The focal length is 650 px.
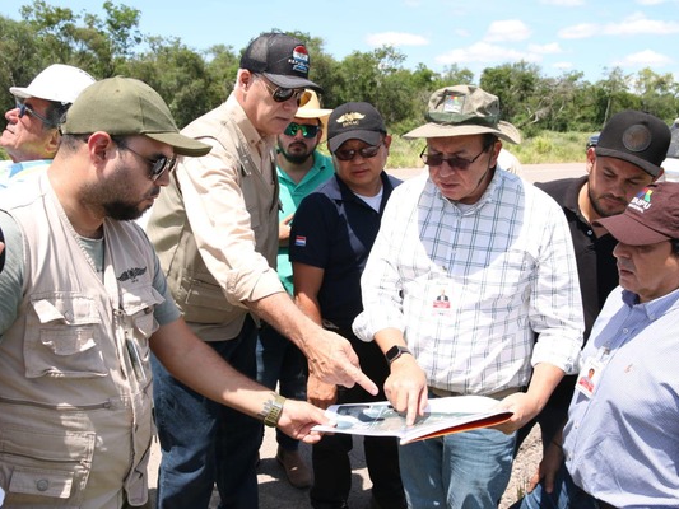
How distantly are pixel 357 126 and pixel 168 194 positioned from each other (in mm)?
1065

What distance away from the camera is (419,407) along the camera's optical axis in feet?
7.04

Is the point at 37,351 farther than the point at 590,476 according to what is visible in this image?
No

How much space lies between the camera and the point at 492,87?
44.2 m

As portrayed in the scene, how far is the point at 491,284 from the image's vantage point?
2.30 m

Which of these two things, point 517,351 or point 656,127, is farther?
point 656,127

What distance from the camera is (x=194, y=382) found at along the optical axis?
2298 mm

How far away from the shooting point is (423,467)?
250 cm

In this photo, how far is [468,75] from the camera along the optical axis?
5347 cm

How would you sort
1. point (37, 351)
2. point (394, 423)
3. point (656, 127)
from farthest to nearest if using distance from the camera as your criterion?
point (656, 127)
point (394, 423)
point (37, 351)

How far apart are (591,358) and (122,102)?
1.78 m

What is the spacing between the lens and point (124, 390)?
6.15ft

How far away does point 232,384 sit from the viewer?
2321 mm

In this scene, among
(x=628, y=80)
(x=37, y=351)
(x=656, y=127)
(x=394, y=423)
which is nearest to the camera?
(x=37, y=351)

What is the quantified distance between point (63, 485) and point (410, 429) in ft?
3.34

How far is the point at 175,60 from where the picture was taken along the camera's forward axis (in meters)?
37.6

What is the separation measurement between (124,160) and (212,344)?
4.01ft

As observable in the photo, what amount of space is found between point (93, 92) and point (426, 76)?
51020 mm

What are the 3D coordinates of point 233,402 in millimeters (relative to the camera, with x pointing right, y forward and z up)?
(-379, 2319, -532)

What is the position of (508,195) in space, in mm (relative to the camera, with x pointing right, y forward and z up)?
(622, 2385, 217)

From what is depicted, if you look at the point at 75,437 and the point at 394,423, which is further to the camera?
the point at 394,423

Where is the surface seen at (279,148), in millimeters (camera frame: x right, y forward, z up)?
(-386, 4173, 685)

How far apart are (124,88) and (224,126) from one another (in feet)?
2.98
